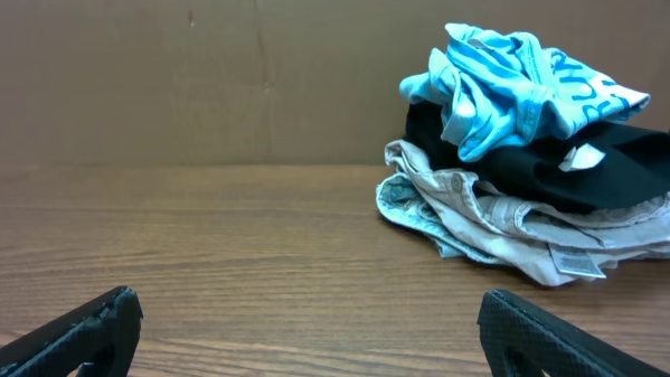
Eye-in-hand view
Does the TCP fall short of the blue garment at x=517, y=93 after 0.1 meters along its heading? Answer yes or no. Yes.
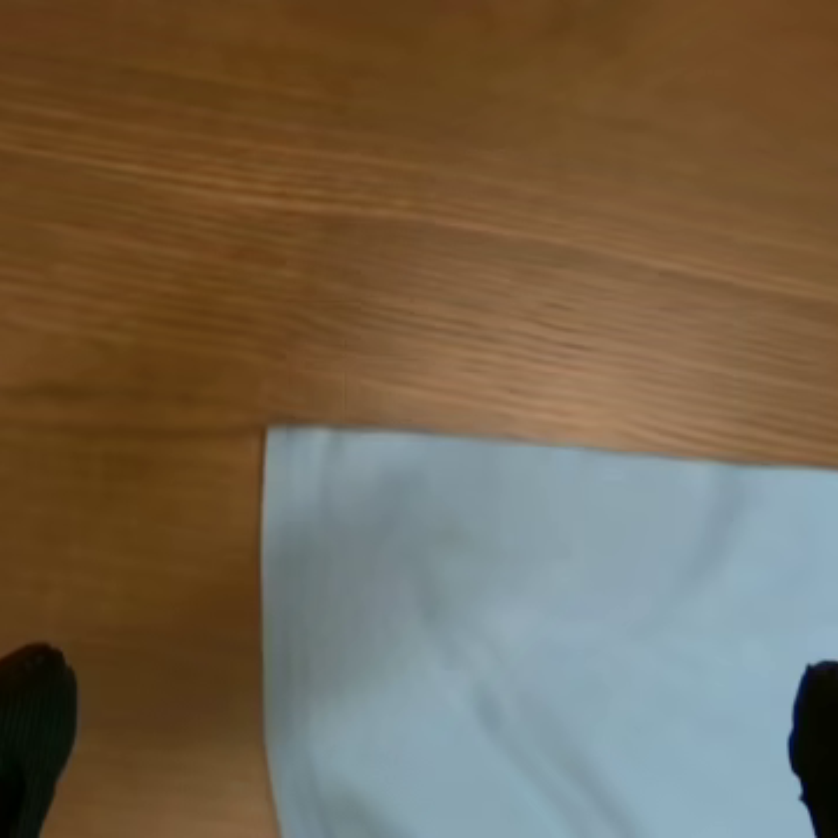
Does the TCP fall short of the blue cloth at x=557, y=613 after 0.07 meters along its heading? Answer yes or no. Yes.
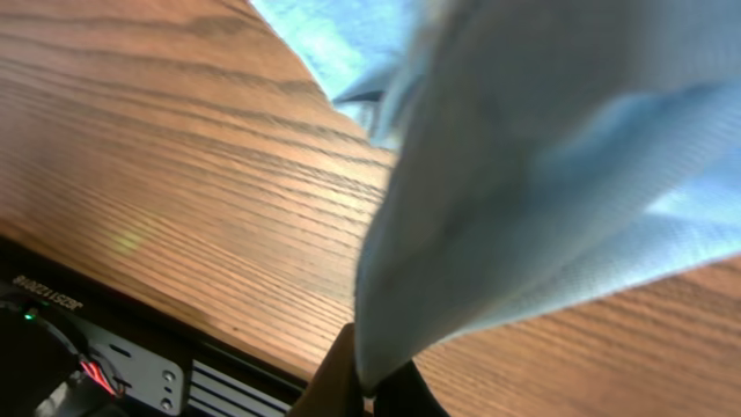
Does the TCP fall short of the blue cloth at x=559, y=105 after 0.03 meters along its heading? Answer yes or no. Yes.
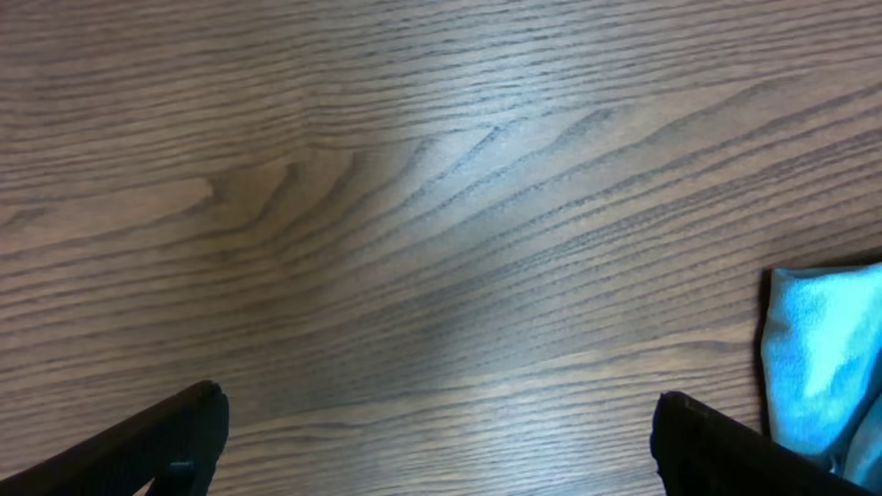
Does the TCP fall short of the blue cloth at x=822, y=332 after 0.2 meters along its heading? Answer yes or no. No.
